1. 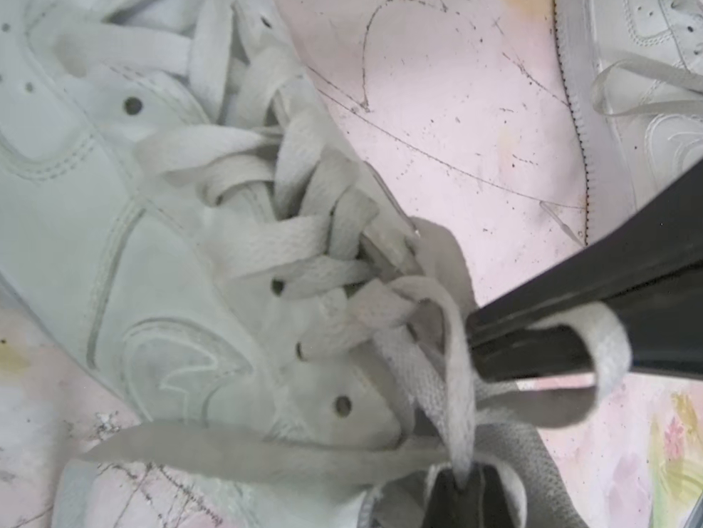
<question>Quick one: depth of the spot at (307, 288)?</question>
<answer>~108 millimetres</answer>
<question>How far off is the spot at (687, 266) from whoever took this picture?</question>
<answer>~73 millimetres</answer>
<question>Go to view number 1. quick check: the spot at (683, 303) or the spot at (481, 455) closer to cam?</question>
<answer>the spot at (683, 303)</answer>
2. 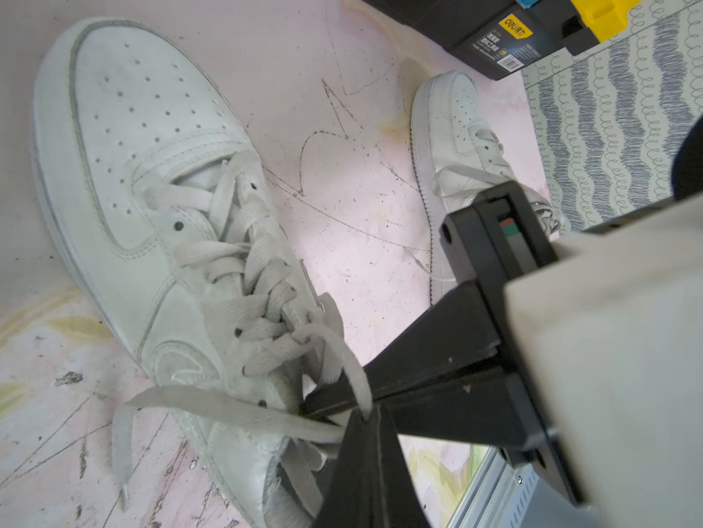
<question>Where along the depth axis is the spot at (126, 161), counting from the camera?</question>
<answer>~133 millimetres</answer>
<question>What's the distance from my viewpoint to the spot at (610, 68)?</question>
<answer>~473 millimetres</answer>
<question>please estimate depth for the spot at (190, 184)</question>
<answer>~137 millimetres</answer>
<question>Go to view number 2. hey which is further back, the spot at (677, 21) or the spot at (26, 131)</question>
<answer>the spot at (677, 21)</answer>
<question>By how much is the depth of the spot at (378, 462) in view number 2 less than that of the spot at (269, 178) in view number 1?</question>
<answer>43 millimetres</answer>
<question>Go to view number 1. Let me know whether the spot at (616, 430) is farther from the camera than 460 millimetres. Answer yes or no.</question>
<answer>no</answer>
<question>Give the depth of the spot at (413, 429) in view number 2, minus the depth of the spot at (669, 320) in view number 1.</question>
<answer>25 millimetres</answer>
